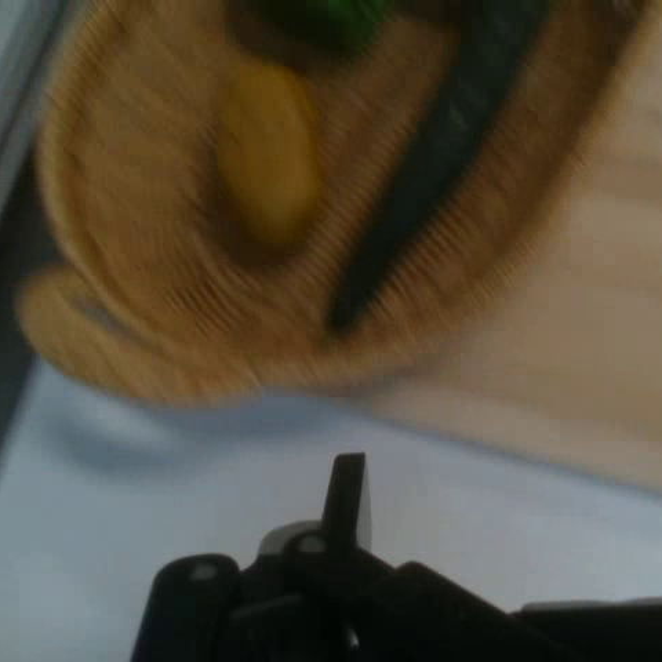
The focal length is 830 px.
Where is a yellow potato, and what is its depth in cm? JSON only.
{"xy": [266, 148], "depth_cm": 42.2}
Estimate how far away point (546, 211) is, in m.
0.397
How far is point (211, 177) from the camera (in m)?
0.477
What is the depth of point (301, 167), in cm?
42.2
